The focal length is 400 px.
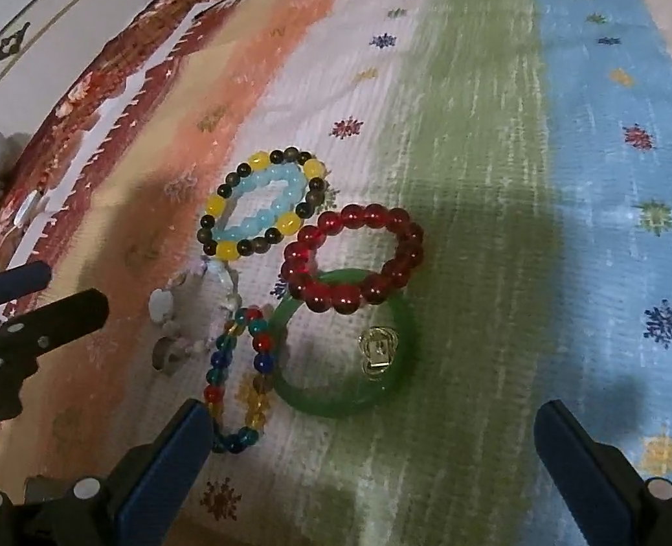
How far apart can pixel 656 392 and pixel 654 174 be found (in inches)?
4.83

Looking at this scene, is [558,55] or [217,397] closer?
[217,397]

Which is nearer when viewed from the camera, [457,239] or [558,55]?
[457,239]

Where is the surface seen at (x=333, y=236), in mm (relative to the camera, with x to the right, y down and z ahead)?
(-1, -20, 217)

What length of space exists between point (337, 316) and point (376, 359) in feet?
0.10

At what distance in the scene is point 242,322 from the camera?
0.683 feet

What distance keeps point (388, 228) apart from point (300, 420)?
0.345ft

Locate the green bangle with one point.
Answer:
[344,401]

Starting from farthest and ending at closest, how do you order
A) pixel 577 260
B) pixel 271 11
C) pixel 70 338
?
pixel 271 11 → pixel 577 260 → pixel 70 338

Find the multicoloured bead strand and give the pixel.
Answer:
[240, 381]

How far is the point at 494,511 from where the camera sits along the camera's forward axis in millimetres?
126

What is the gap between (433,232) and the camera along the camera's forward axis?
0.20 metres

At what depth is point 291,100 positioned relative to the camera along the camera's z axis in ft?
0.98

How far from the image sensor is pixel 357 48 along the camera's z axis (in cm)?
30.7

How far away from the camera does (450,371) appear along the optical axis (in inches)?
6.36

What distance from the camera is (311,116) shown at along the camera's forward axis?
10.90 inches

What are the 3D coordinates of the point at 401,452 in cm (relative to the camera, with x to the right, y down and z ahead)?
(2.6, 7.5, 15.3)

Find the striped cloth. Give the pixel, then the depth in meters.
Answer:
(603,135), 0.187 meters

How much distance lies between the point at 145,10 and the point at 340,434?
970mm

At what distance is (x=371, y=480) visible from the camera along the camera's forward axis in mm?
151
